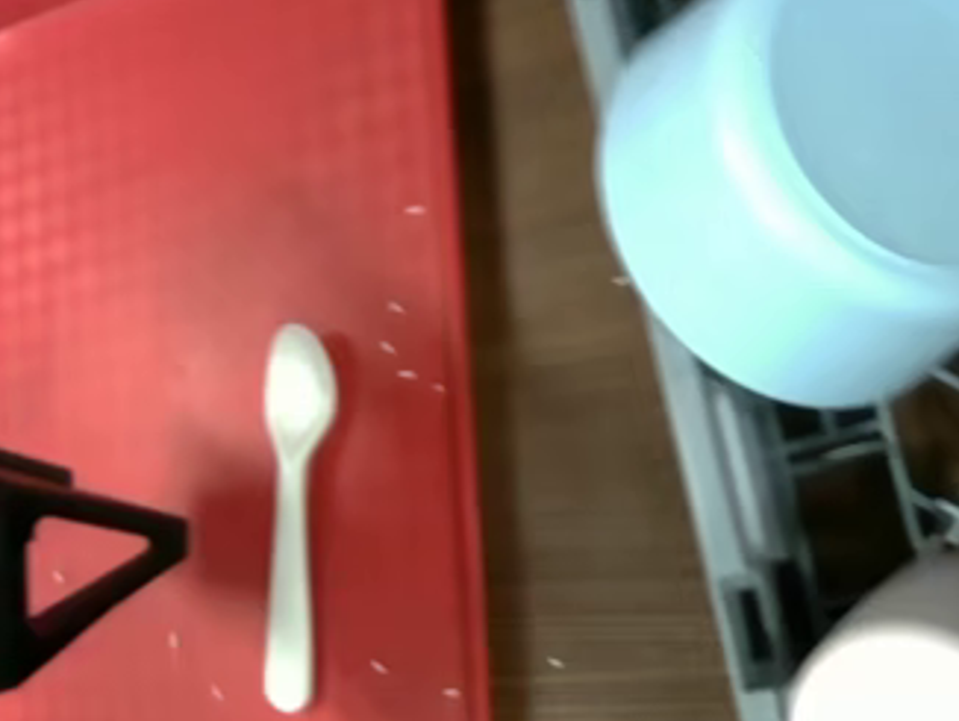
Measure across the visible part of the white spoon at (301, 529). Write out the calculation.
Real size: about 15.5 cm
Endpoints: (301, 328), (301, 707)
Apparent size = 707 - 328 = 379 px
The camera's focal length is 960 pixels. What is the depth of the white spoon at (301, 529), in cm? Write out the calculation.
Distance from the camera = focal length * real size / apparent size = 960 * 15.5 / 379 = 39.3 cm
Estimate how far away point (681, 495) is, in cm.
34.4
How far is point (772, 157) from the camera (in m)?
0.201
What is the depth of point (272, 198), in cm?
41.3
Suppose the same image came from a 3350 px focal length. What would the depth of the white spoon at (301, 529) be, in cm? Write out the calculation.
Distance from the camera = focal length * real size / apparent size = 3350 * 15.5 / 379 = 137.0 cm
